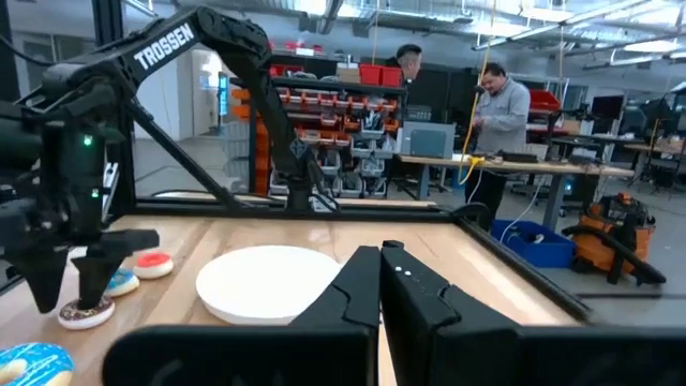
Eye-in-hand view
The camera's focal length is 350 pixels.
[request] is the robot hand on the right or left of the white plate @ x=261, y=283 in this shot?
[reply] Right
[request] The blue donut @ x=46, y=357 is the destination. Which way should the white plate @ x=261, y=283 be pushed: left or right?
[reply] Left
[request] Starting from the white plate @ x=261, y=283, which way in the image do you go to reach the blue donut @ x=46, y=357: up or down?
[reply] Down
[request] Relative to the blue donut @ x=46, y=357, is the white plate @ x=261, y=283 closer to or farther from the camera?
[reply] Farther
